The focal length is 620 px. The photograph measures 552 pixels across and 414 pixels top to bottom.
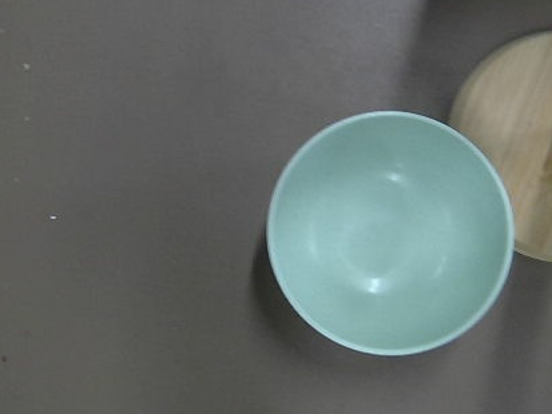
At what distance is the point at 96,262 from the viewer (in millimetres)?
394

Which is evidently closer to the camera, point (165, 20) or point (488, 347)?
point (488, 347)

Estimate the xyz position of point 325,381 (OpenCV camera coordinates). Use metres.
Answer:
(0.031, 0.108, 0.383)

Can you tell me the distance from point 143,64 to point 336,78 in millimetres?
126

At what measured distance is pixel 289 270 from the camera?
13.60 inches

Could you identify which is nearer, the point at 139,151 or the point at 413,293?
the point at 413,293

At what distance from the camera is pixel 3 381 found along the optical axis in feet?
1.271

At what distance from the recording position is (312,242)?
37.3 cm

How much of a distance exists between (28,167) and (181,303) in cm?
13.2

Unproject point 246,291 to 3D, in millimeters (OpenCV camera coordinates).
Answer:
(-18, 53, 390)

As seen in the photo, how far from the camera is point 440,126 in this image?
13.40 inches

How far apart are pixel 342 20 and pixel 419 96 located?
0.234 feet

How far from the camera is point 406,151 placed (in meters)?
0.361

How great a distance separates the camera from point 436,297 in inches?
14.17

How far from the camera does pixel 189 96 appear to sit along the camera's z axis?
1.322 ft

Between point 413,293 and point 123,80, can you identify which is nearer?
point 413,293

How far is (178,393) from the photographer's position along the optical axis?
38.4 centimetres

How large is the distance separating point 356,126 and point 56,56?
0.205 meters

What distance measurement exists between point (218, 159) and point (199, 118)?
3.0cm

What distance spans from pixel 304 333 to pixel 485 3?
0.247 metres

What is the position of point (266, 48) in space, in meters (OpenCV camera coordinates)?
(-0.006, -0.104, 0.405)
